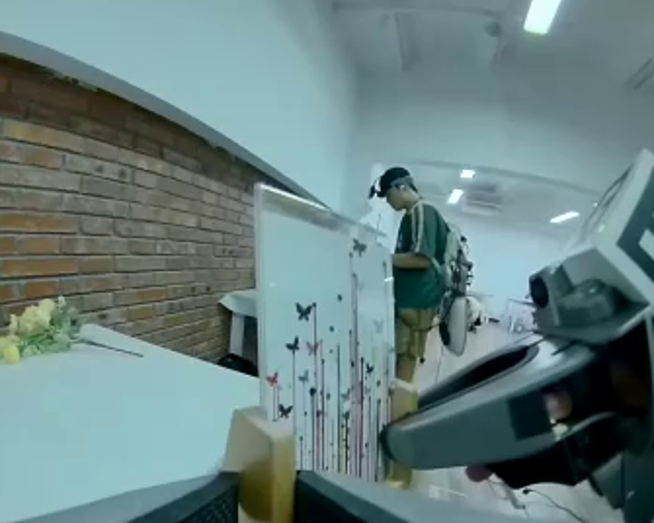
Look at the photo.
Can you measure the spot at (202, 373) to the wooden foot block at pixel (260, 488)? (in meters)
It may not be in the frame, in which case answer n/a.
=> about 0.460 meters
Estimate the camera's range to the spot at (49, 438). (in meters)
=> about 0.205 meters
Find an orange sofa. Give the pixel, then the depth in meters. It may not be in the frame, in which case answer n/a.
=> n/a
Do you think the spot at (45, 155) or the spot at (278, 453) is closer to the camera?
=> the spot at (278, 453)
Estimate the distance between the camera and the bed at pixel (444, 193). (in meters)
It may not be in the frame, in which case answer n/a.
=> n/a
